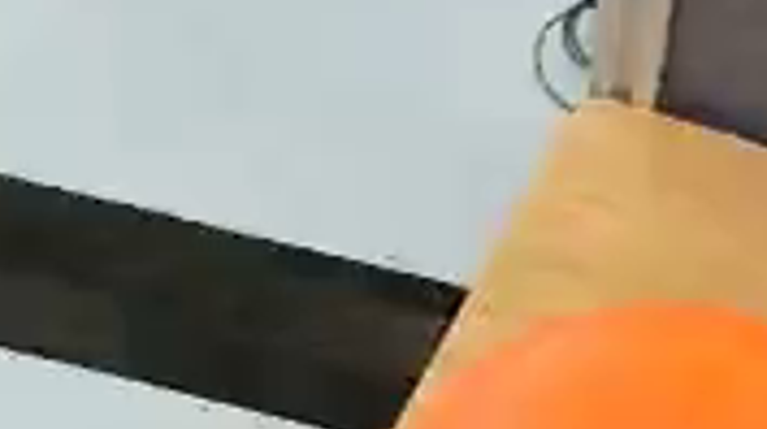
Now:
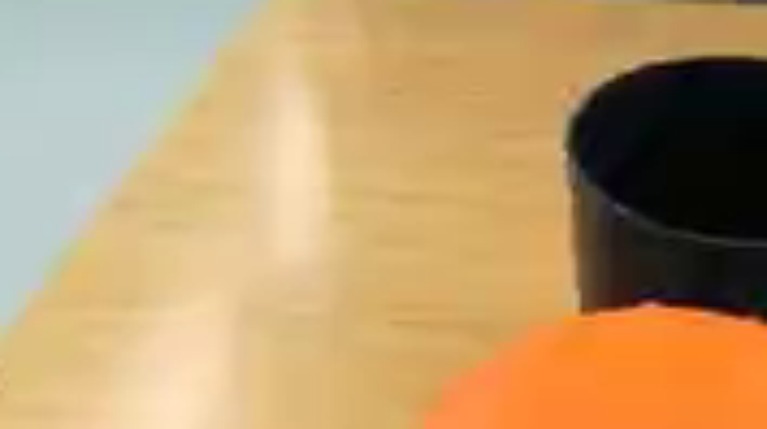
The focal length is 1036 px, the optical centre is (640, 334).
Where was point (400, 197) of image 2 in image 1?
out of view
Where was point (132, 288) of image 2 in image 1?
out of view
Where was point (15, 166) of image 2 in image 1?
out of view
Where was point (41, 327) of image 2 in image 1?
out of view
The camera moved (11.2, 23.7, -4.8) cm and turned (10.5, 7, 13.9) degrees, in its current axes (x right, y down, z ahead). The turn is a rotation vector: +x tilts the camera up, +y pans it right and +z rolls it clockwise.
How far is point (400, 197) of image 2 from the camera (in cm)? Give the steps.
Match in image 1: out of view, so can't triangulate
Estimated depth ≈ 52.8 cm
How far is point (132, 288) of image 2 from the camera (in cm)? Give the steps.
Match in image 1: out of view, so can't triangulate
Estimated depth ≈ 46.6 cm
